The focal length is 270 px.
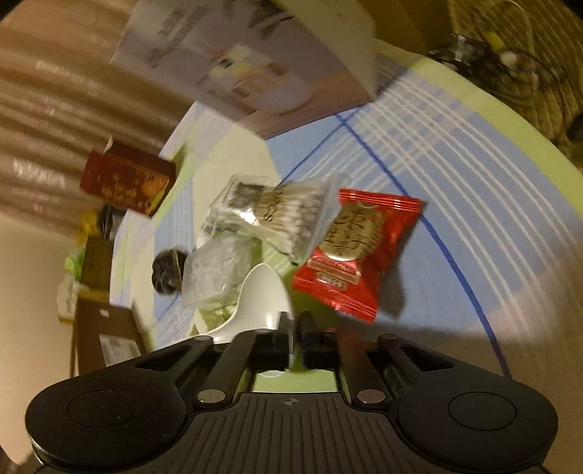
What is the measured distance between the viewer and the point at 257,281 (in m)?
0.165

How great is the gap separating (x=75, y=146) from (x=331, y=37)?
1.694m

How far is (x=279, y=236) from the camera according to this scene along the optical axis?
18.9 cm

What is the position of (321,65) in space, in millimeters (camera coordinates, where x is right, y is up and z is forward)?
(22, 131, 157)

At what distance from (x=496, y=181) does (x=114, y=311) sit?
1.868 feet

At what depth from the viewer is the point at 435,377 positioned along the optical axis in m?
0.058

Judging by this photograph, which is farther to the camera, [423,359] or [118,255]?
[118,255]

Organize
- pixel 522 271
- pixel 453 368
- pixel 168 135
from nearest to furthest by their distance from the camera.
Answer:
pixel 453 368 < pixel 522 271 < pixel 168 135

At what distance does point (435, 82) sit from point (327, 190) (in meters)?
0.120

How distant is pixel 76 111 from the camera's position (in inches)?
38.48

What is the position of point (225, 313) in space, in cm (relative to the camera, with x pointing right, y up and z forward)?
(-6.0, -5.5, 23.9)

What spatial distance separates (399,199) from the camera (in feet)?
0.471

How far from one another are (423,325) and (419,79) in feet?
0.575

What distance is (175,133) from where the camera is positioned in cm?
56.2

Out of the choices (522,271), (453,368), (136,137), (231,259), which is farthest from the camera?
(136,137)

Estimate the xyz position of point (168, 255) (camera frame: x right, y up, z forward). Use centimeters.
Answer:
(-14.6, -0.4, 30.2)

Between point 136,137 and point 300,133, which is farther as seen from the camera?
point 136,137

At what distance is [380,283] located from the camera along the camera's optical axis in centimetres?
13.7

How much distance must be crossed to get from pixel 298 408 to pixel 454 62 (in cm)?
59.6

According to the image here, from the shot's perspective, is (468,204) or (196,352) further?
(468,204)

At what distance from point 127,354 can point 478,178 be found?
457 millimetres

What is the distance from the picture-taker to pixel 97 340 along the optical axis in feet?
1.052

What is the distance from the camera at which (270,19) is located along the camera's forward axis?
12.0 centimetres
